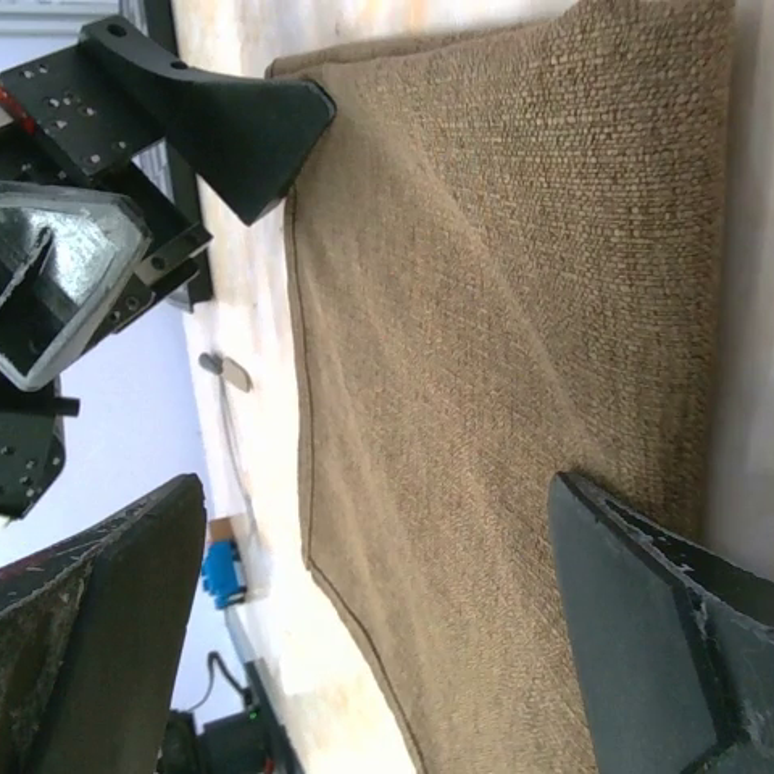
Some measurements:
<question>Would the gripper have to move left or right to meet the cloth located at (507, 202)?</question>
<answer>Right.</answer>
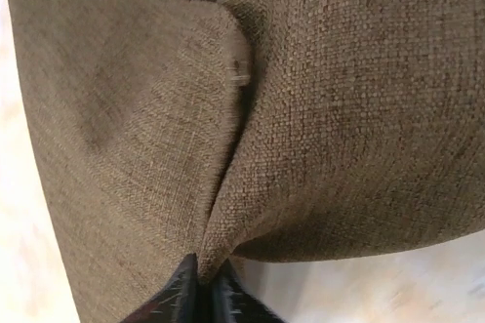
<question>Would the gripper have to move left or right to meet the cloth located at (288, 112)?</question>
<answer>Right.</answer>
